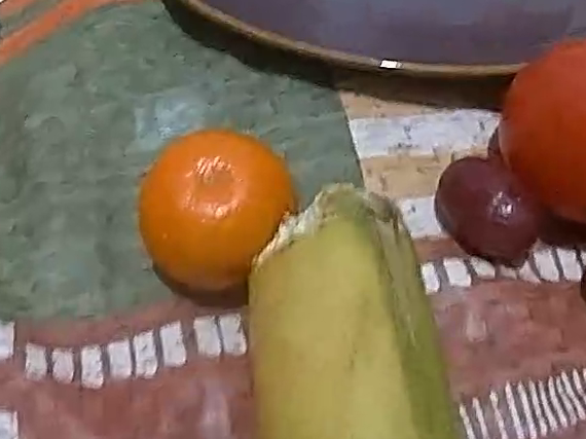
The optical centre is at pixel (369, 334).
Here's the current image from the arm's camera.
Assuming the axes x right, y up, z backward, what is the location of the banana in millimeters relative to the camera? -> (-2, -18, -98)
